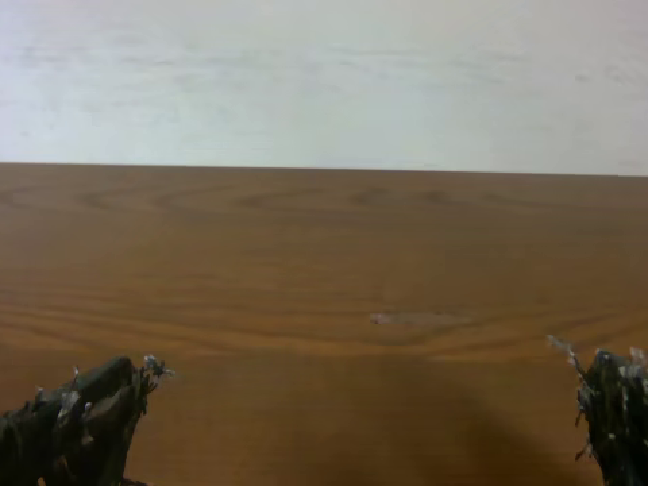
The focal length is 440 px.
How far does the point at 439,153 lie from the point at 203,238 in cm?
33.3

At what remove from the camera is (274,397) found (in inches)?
11.64

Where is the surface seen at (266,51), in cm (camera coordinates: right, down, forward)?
(-7.0, -23.7, 54.7)

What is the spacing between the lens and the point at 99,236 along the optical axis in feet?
1.56

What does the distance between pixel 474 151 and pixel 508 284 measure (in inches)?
10.22

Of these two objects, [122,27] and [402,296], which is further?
[122,27]

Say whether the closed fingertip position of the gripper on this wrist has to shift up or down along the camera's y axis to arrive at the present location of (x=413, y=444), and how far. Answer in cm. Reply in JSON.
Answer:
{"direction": "down", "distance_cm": 8.8}

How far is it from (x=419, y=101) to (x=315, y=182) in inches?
6.75

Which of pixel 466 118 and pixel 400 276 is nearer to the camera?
pixel 400 276

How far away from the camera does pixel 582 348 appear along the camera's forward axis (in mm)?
320

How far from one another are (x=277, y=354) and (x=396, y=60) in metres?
0.39

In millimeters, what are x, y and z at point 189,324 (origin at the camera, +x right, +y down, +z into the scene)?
(-107, 65, 359)

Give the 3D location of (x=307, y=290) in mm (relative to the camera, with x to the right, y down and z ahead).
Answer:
(-14, 42, 391)

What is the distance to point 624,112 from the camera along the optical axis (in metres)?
0.54

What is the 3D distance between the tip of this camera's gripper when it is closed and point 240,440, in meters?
0.20

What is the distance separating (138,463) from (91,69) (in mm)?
508

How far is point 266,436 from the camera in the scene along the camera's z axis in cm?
27.2

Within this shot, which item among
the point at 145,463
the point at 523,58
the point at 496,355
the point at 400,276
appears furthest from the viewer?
the point at 523,58

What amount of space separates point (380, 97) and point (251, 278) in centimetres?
30.3

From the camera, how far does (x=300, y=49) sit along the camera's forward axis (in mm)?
541

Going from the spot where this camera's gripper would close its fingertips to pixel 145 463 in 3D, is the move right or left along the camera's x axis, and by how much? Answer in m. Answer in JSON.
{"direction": "left", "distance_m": 0.110}

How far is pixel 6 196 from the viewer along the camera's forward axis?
56.3 cm

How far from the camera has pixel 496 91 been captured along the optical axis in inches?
21.44

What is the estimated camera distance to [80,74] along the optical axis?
0.58 metres

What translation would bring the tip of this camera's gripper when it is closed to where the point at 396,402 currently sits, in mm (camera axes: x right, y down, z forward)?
(42, 72, 193)

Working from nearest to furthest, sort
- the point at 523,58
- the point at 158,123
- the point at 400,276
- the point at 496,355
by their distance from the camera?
the point at 496,355, the point at 400,276, the point at 523,58, the point at 158,123

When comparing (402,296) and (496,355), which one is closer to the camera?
(496,355)
